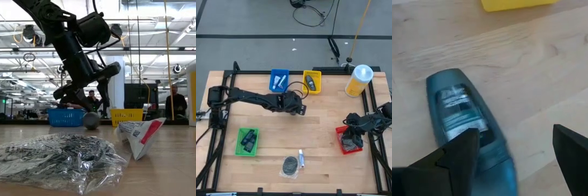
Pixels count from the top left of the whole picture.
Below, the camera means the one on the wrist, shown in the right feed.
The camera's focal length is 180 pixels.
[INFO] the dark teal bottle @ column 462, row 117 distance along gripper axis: 1.3 cm
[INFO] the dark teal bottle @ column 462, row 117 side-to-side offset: 3.5 cm left
